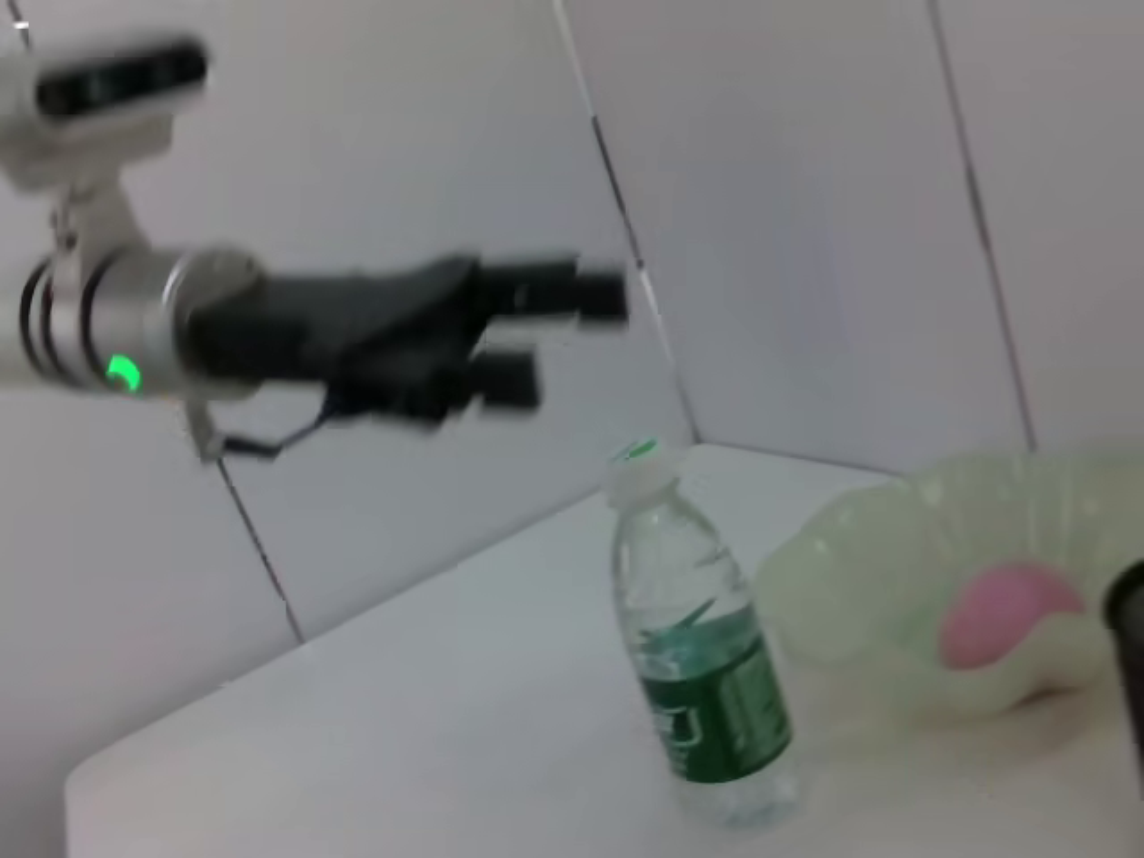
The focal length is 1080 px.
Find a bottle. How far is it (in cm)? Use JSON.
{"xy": [689, 624], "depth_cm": 46.8}
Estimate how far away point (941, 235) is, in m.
0.67
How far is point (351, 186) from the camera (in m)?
0.88
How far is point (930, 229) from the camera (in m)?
0.67
